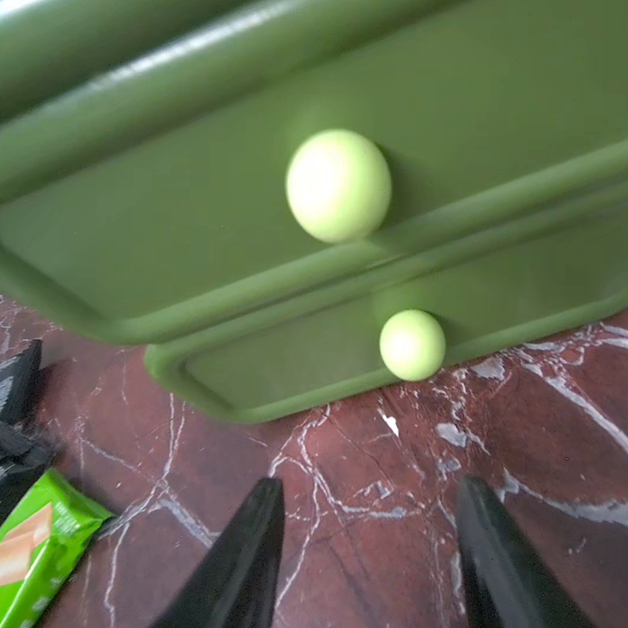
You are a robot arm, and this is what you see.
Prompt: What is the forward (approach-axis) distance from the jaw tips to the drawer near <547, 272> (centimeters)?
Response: 6.4 centimeters

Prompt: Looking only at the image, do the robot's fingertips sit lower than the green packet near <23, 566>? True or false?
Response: false

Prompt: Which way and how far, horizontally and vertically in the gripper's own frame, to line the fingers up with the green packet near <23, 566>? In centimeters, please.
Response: left by 15.0 centimeters; down by 9.5 centimeters

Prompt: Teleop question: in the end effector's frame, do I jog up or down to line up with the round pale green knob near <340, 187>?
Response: up

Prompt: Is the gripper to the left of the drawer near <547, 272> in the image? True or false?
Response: true

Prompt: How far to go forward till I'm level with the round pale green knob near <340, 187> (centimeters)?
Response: 2.2 centimeters

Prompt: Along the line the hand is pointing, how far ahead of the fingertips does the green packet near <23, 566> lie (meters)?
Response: 0.036 meters

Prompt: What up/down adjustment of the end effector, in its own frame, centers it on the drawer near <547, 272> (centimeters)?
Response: up by 2.5 centimeters

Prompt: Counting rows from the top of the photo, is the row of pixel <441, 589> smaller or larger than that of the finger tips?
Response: larger

